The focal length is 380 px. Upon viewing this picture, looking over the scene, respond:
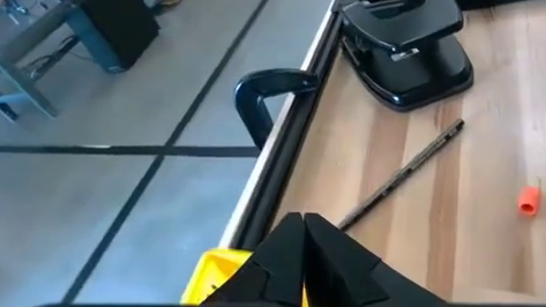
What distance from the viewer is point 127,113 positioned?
2538 mm

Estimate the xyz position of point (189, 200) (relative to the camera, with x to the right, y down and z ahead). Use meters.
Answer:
(-0.382, 0.216, 1.715)

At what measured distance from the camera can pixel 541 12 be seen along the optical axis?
0.375 meters

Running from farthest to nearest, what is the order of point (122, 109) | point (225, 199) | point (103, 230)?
point (122, 109) > point (103, 230) > point (225, 199)

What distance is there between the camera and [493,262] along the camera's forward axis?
0.231 m

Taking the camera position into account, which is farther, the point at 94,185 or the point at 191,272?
the point at 94,185

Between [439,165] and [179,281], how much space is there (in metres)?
1.312

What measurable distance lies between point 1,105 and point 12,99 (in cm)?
32.3

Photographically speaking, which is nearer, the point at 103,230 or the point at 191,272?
the point at 191,272

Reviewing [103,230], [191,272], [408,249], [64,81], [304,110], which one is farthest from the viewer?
[64,81]

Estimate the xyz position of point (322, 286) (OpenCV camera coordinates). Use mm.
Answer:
(10, 28, 78)

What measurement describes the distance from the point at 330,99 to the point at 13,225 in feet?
7.741

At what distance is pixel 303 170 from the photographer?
347 mm

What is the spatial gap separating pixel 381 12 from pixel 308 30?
2.118 meters

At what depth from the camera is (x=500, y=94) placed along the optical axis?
1.058 ft

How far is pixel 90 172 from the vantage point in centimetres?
220.0

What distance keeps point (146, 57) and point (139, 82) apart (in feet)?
1.298

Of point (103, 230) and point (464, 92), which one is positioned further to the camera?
point (103, 230)

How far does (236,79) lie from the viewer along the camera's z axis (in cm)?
231.9

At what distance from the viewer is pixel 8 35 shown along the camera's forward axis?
2965 millimetres

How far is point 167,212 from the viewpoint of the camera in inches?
67.10

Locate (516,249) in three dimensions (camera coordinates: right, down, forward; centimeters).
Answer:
(15.3, 6.1, 23.1)

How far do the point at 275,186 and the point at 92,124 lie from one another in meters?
2.646
